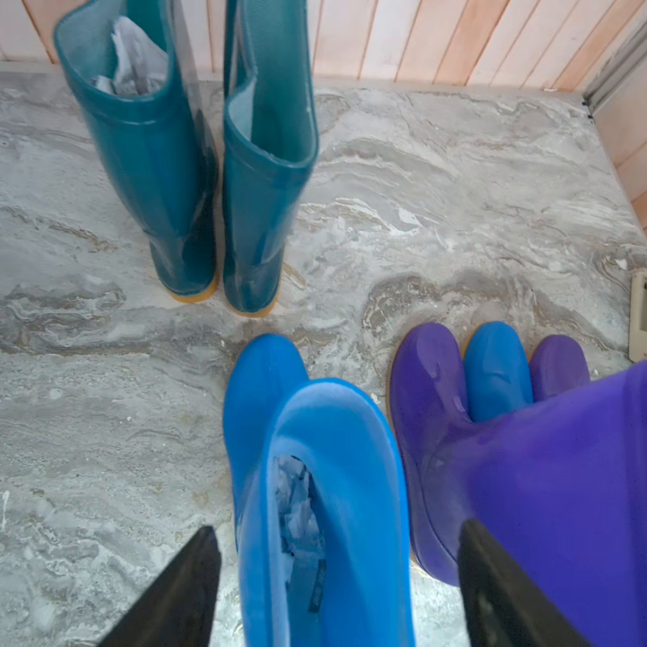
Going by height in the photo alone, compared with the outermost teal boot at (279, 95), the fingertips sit lower.
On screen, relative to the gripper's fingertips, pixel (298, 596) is lower.
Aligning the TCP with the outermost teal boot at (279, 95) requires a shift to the left.
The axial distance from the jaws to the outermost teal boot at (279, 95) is 132 mm.
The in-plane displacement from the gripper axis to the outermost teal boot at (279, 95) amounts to 28 mm to the left and 103 mm up.
